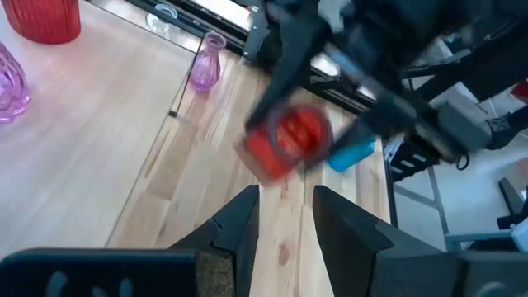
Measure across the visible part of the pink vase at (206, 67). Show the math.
Real size ≈ 11.0 cm
Opposite edges: (199, 91), (218, 34)
Size in the image = √((218 − 199)² + (91 − 34)²) = 60 px
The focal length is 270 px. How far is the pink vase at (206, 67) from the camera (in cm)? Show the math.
Distance = focal length × real size / size in the image = 270 × 11.0 / 60 = 49.5 cm
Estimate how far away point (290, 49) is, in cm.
18.6
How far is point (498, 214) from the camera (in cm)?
248.8
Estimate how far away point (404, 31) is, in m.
0.16
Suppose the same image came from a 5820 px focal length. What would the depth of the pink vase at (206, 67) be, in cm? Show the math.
Distance = focal length × real size / size in the image = 5820 × 11.0 / 60 = 1067.0 cm
